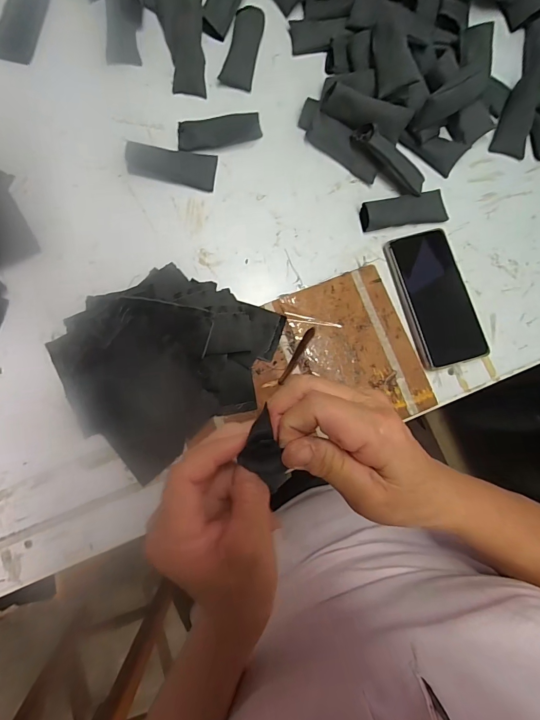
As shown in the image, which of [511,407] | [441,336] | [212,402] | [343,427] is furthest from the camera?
[511,407]

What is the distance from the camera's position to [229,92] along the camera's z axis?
462 mm

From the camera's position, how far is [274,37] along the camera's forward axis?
18.66 inches

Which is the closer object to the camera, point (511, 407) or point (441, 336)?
point (441, 336)

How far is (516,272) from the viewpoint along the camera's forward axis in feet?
1.48

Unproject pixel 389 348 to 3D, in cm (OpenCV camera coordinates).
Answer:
(13.5, -1.3, 41.9)

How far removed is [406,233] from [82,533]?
48.8 cm

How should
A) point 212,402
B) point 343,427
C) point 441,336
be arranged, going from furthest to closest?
point 441,336 → point 212,402 → point 343,427

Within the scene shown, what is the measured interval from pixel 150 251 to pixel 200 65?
247 millimetres

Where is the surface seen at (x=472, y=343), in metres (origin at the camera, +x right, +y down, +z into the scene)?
(0.228, -0.019, 0.421)

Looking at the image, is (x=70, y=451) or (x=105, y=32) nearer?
(x=70, y=451)

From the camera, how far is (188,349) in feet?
1.23

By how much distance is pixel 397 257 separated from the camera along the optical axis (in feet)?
1.42

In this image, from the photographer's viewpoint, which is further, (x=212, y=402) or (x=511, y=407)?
(x=511, y=407)

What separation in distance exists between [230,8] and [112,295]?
15.78 inches

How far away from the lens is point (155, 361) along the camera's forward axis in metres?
0.37

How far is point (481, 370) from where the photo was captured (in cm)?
43.3

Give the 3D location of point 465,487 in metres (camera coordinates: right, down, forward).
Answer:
(0.121, 0.079, 0.232)

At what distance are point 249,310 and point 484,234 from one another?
30.9 cm

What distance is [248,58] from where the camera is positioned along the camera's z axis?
463 millimetres

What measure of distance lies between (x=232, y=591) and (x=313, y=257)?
13.88 inches

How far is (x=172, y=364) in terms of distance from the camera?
37.2cm

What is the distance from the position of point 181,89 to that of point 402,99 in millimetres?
271
